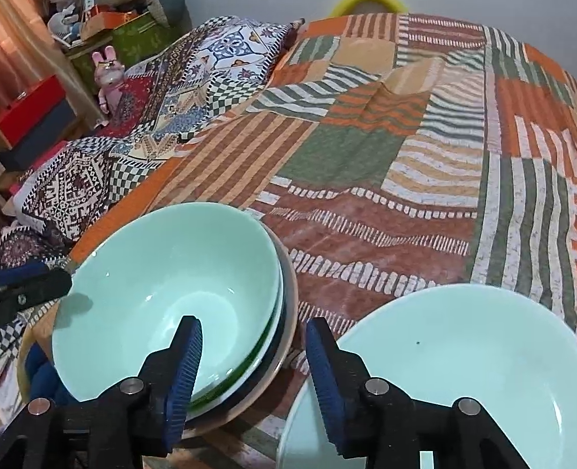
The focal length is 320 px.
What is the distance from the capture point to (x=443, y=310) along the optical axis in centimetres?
16.1

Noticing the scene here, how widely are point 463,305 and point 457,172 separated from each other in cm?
14.4

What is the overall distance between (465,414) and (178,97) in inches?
28.90

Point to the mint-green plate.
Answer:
(481, 397)

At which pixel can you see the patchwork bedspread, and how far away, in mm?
(440, 177), 256 mm

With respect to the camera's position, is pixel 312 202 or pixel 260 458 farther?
pixel 312 202

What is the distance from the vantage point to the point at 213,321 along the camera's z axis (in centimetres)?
18.1

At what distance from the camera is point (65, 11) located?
104.4 centimetres

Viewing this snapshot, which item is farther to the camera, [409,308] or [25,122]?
[25,122]

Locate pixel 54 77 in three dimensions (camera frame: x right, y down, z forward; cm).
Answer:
(-69.9, -50.6, 69.2)

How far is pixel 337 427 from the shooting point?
70 millimetres

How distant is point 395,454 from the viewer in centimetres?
5.3

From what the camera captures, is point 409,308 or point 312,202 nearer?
point 409,308

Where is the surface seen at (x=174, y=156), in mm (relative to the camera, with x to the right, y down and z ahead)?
(-146, -103, 385)

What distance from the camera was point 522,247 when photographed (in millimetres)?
184

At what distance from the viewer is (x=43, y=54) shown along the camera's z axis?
999 mm

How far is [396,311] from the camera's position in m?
0.163

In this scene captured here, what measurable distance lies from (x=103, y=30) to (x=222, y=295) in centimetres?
141.4

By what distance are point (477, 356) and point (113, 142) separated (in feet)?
2.325
